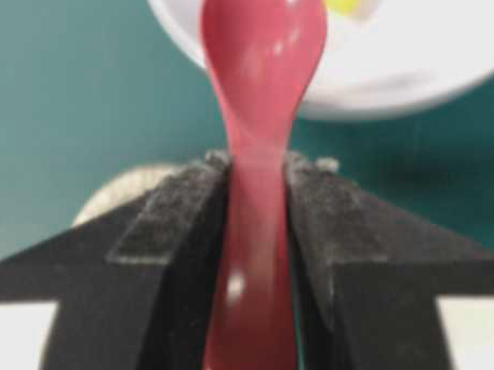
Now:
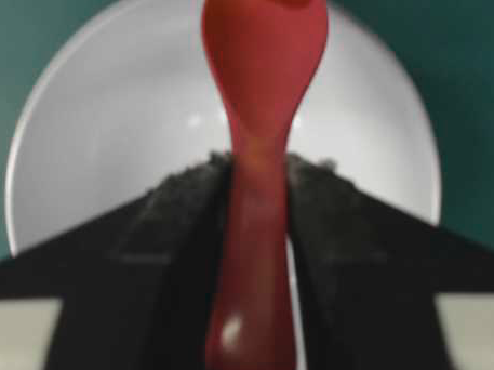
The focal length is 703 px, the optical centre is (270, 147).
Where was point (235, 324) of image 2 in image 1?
moved
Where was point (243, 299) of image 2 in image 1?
moved
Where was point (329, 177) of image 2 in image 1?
on the gripper
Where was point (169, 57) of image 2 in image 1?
out of view
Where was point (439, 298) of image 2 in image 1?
on the gripper
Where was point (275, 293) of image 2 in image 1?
moved
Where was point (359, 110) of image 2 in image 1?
out of view
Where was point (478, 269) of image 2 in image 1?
on the gripper
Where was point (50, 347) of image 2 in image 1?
on the gripper
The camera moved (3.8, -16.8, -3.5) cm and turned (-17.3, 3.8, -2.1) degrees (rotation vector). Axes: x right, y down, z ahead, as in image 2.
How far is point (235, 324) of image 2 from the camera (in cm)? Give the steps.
Same point in image 1: it moved, so can't triangulate
Depth by eye ≈ 12.1 cm
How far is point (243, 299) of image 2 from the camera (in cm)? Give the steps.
Same point in image 1: it moved, so can't triangulate
Depth by eye ≈ 12.3 cm
